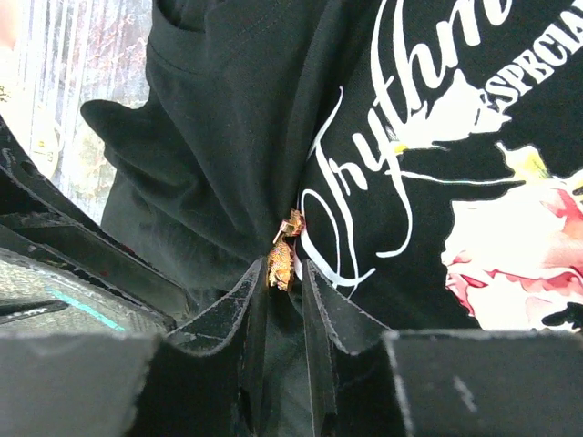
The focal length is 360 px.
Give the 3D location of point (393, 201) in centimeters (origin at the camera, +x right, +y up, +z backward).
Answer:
(3.9, 0.7, -13.5)

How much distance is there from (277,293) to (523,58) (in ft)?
0.420

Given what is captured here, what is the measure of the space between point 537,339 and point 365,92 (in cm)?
12.2

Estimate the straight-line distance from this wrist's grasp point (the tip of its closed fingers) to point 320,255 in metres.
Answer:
0.017

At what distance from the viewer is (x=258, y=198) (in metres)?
0.162

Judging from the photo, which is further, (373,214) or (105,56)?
(105,56)

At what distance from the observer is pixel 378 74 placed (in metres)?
0.135

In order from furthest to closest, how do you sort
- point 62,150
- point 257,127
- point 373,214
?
point 62,150 > point 257,127 > point 373,214

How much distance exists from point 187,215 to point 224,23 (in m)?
0.101

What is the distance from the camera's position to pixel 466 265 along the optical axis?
0.119 meters

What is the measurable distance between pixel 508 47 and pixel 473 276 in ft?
0.238

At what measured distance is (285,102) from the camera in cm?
16.4

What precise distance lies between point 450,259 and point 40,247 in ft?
0.443

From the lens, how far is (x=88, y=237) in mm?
133

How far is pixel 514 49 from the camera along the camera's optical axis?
10.7 centimetres

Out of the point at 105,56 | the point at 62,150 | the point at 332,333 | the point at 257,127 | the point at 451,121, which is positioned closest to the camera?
the point at 332,333

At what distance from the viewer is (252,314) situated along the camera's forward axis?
0.300 ft

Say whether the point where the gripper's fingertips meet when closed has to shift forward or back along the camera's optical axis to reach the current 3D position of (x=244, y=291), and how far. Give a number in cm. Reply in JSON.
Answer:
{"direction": "back", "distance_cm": 4.4}

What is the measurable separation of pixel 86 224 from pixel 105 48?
238 millimetres

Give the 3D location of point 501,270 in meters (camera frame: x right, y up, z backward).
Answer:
(0.067, -0.016, -0.112)

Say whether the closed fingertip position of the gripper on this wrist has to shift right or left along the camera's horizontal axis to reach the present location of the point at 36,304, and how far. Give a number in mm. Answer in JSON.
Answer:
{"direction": "left", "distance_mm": 78}

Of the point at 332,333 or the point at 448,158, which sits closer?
the point at 332,333

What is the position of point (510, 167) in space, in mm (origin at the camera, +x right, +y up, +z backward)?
(68, 16, -109)

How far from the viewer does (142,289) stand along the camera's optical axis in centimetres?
13.6

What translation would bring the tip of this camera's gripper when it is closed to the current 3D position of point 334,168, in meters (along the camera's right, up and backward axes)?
(0.021, 0.042, 0.000)

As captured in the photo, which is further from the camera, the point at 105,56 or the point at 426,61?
the point at 105,56

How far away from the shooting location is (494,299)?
114 millimetres
